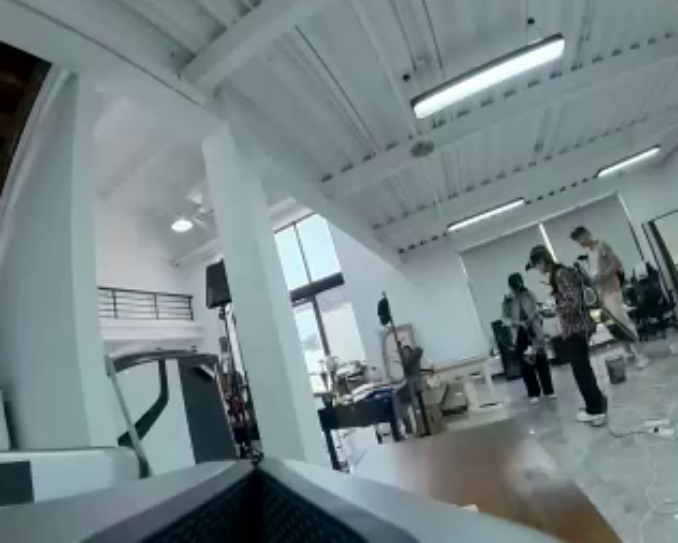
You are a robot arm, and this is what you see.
Comparing how far point 50,350 and point 247,37 are from the camera, the farther is point 247,37.
The photo places point 488,269 at a depth of two hundred twenty-nine inches.
The camera's distance to point 86,50 comes out to forty-one inches.
The depth gap between point 436,488 and the farther point 455,318 is one hundred ninety-eight inches.
The estimated depth of point 93,357 from the camera is thirty-two inches.
